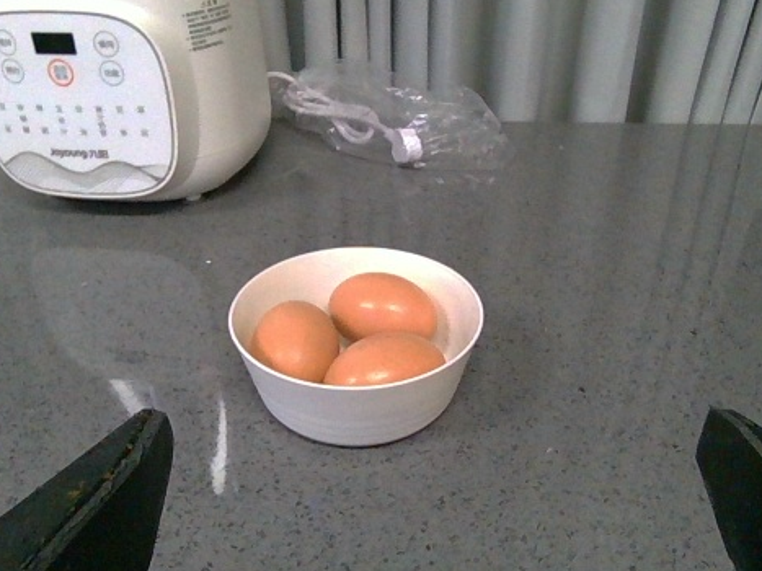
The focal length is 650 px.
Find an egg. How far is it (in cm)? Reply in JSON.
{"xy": [389, 356], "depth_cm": 28.0}
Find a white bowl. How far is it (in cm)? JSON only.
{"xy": [327, 413], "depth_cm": 27.3}
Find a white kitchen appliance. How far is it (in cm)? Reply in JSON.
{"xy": [113, 41], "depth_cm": 42.9}
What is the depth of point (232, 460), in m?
0.286
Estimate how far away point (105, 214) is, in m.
0.519
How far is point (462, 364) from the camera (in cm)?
28.5
